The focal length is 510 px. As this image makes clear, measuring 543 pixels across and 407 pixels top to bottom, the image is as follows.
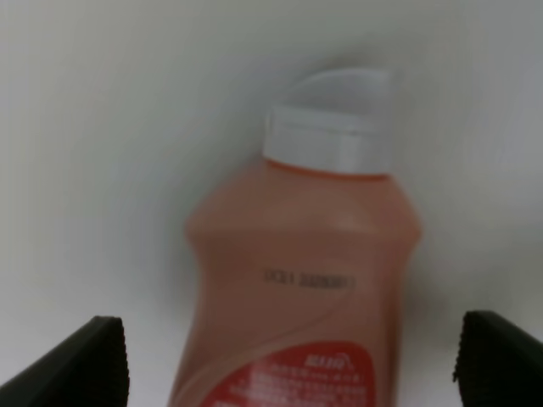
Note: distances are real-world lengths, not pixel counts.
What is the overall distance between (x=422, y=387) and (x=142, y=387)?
7.0 cm

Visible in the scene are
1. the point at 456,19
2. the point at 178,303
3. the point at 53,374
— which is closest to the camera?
the point at 53,374

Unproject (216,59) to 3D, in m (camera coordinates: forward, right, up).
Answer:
(0.119, -0.012, 0.032)

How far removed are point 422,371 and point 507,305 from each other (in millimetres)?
24

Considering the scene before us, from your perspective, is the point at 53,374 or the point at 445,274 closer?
the point at 53,374

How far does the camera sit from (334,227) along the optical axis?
0.106 meters

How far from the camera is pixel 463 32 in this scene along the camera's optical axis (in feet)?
0.356

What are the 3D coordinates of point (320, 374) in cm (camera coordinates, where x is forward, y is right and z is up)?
(10.5, 1.0, -3.5)

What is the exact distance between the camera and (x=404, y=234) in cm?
11.4

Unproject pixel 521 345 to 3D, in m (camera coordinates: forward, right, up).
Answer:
(0.094, 0.045, -0.026)

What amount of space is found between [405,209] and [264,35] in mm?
50

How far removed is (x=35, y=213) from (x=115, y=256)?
0.024m

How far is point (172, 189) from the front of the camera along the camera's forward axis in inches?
4.95

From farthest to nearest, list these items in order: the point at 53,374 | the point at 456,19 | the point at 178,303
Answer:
1. the point at 178,303
2. the point at 456,19
3. the point at 53,374

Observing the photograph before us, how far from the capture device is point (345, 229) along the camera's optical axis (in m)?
0.107

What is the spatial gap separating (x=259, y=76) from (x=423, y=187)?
0.045 m

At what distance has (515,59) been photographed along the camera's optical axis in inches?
4.23

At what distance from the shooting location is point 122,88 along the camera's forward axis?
0.125m

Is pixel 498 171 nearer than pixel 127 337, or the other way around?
pixel 498 171

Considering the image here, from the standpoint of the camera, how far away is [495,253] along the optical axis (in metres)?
0.113

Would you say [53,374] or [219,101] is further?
[219,101]

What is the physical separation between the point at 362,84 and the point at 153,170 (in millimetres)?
54

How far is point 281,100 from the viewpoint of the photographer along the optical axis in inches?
4.62
